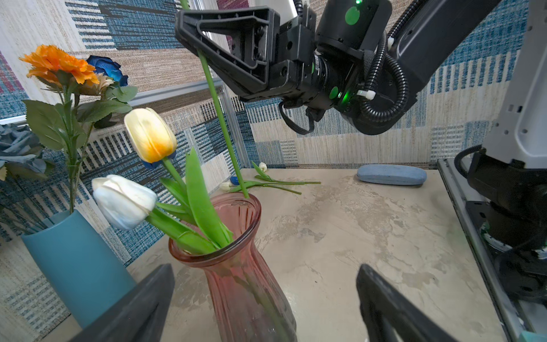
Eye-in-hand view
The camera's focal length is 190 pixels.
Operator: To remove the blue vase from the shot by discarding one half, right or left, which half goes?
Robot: Left
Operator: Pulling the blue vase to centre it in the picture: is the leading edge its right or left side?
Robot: Right
